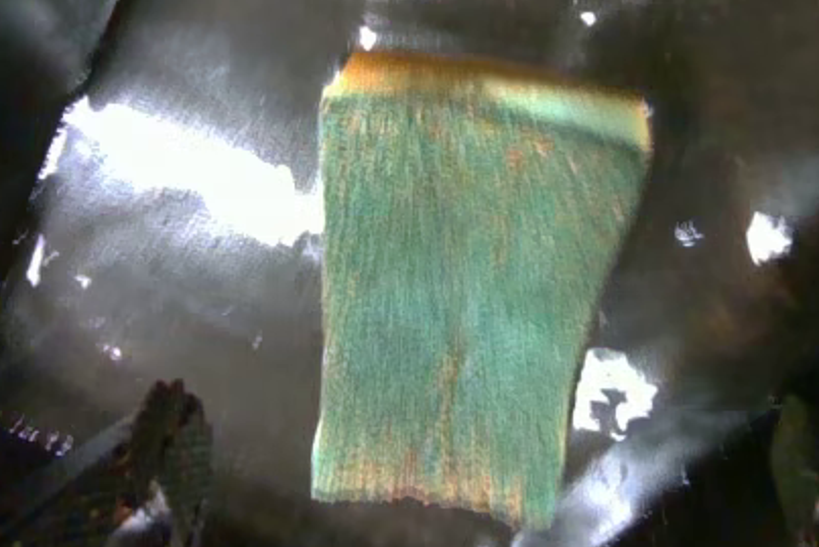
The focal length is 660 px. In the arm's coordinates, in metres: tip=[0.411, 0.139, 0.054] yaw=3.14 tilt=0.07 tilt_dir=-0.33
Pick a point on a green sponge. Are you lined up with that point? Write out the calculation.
Green sponge: pixel (482, 167)
Spot straight below the gripper: (499, 309)
Offset right in the image: about -0.003 m
Offset up in the image: about 0.028 m
Image right, in the arm's axes = (cos(yaw), sin(yaw)) = (cos(3.14), sin(3.14)) = (-1.000, 0.002)
Image up, in the arm's axes = (-sin(yaw), cos(yaw)) = (-0.002, -1.000)
Move = offset right * image right + offset up * image up = -0.003 * (-1.000, 0.002) + 0.028 * (-0.002, -1.000) = (0.003, -0.028) m
Goal = tip + move = (0.411, 0.139) + (0.003, -0.028) = (0.414, 0.111) m
Distance to move = sqrt(0.003^2 + (-0.028)^2) = 0.028 m
Lined up (within 0.02 m)? 0.028 >= 0.02, so no
